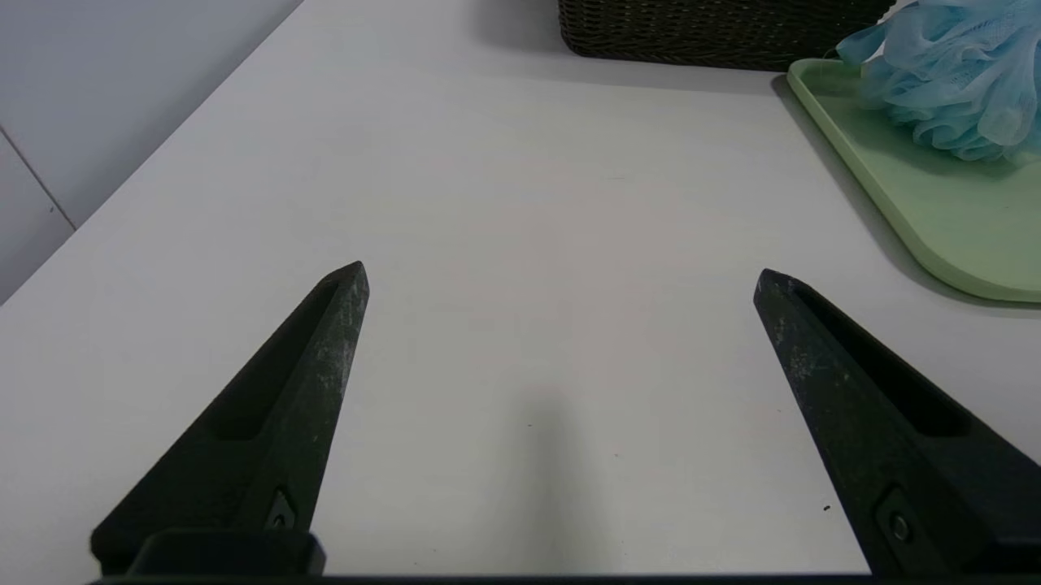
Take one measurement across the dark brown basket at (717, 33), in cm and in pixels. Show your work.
Physical size ≈ 22.2 cm
Edges: (562, 35), (847, 35)
Size in the image = 847 - 562 = 285 px
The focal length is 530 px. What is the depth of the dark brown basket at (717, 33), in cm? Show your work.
Depth = focal length · physical size / size in the image = 530 · 22.2 / 285 = 41.3 cm
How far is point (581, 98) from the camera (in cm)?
38.4
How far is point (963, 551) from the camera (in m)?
0.065
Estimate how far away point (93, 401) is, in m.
0.194
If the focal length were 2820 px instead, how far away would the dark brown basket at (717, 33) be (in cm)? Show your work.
Depth = focal length · physical size / size in the image = 2820 · 22.2 / 285 = 219.7 cm
